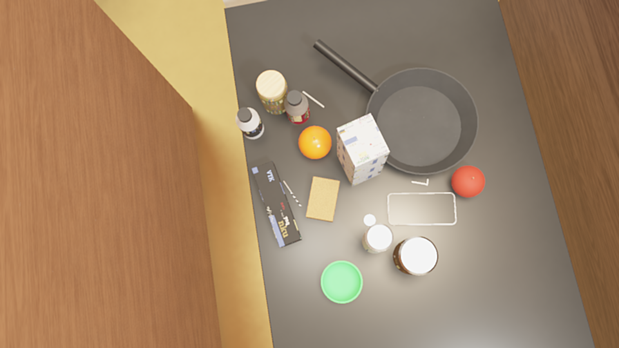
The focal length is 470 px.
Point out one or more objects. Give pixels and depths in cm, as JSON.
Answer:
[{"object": "can", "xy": [415, 255], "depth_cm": 88.2}, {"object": "bottle", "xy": [297, 108], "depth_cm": 96.8}, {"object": "jar", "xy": [272, 91], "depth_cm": 96.3}, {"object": "bowl", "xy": [341, 282], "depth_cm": 98.4}]

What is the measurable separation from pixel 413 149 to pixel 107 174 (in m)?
0.65

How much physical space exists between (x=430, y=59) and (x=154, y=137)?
744 millimetres

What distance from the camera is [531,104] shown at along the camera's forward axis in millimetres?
1260

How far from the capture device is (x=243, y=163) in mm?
1681

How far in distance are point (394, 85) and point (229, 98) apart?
0.85 meters

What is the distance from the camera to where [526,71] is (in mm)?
1253

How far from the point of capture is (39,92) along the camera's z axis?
2.502 ft

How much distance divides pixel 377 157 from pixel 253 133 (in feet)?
1.03

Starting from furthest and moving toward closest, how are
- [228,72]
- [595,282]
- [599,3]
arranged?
[228,72], [595,282], [599,3]

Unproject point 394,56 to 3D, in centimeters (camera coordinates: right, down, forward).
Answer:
(19.6, -27.1, 108.0)

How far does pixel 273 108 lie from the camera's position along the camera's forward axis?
3.364ft

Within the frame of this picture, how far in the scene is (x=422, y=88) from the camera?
3.466ft

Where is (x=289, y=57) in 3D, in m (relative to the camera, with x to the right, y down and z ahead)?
(-0.048, -0.273, 1.095)

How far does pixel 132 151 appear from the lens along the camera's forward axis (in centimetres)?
110.2

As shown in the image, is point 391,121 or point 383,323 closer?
point 383,323

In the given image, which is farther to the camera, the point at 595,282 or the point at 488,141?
the point at 595,282

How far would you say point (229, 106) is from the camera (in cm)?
172.7
